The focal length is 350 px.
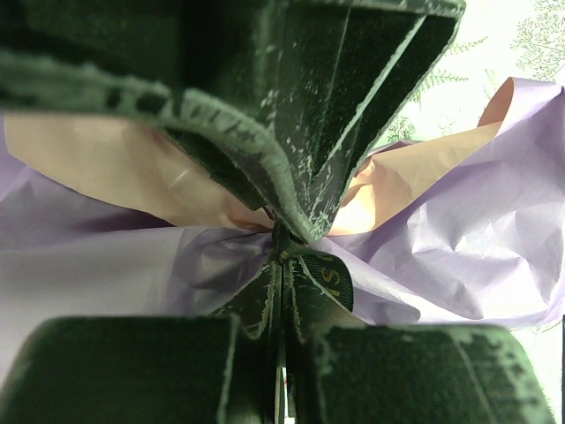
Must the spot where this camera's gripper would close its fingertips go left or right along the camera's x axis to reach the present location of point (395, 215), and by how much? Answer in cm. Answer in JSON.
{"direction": "right", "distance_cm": 5.3}

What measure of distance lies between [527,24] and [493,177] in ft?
0.429

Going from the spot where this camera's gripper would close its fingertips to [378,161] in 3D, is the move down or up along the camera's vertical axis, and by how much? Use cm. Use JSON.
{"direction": "up", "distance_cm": 4.4}

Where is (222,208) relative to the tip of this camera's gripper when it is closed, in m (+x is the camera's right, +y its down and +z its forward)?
(-0.027, -0.022, 0.002)

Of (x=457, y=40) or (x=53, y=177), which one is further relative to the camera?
(x=457, y=40)

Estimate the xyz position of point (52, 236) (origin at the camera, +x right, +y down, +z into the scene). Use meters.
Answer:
(-0.067, 0.007, 0.098)

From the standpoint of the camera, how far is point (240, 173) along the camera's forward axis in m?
0.111

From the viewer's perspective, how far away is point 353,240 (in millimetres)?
171

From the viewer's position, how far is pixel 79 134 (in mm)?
110

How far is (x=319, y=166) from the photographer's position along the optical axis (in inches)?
3.41

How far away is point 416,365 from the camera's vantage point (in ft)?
0.102

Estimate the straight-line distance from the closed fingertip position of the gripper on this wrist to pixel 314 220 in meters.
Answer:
0.051

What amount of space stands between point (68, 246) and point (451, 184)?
15.2cm

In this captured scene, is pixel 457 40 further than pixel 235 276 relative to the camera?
Yes

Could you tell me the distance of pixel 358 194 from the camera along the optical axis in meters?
0.166

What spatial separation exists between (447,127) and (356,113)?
0.531 ft

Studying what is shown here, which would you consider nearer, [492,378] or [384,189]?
[492,378]

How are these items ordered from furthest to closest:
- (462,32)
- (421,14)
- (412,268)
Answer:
(462,32) → (412,268) → (421,14)

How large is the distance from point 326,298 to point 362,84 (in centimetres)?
5.4

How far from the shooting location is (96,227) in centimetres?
10.9

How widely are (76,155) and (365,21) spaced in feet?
0.302

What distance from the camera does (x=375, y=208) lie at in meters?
0.166

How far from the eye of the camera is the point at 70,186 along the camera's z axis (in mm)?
102

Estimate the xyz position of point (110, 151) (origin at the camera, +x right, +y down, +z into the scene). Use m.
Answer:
(-0.060, -0.021, 0.116)

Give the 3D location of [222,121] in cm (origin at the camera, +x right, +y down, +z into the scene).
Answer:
(-0.8, -1.1, 4.3)

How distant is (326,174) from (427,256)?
8.1cm

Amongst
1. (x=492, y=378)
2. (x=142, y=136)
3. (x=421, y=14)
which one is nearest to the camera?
(x=492, y=378)
